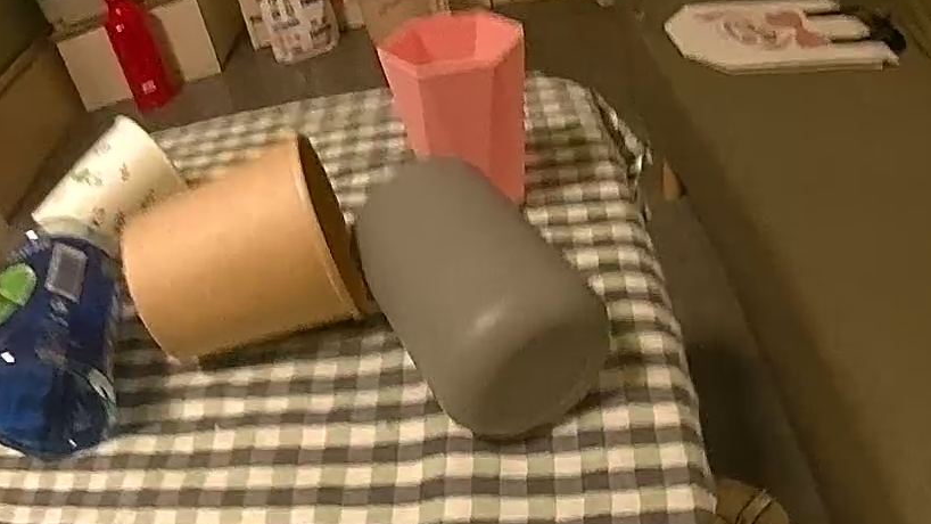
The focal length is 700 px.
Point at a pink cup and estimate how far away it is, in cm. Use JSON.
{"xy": [484, 93], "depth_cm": 29.9}
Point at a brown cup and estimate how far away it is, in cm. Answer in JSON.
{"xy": [242, 258], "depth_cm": 27.5}
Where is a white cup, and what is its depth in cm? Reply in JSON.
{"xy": [123, 175], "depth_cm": 37.2}
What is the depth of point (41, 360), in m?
0.26
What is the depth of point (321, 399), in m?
0.30
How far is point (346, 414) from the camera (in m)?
0.29
